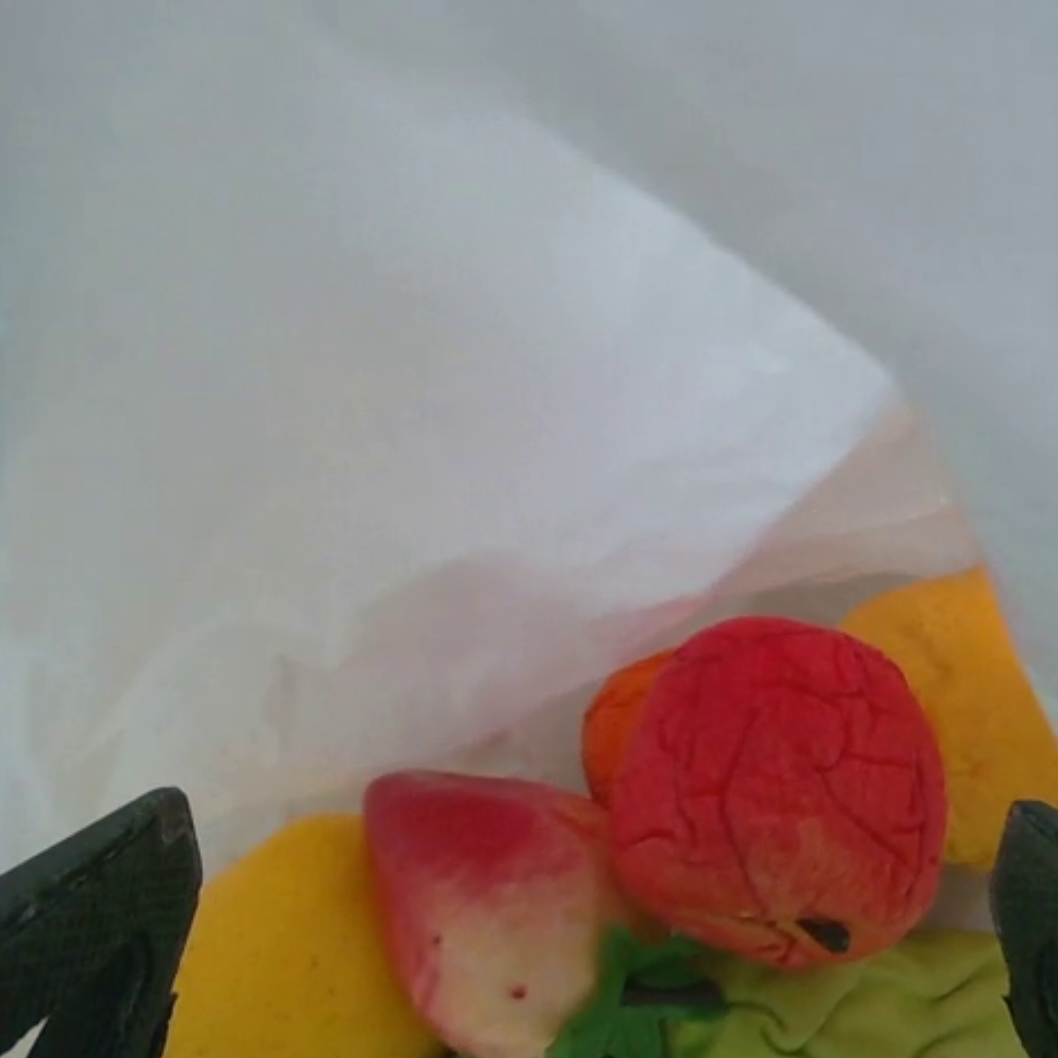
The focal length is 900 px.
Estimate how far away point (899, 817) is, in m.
0.15
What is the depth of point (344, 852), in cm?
20.4
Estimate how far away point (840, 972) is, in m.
0.18
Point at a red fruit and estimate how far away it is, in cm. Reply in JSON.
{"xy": [779, 806], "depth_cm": 14.3}
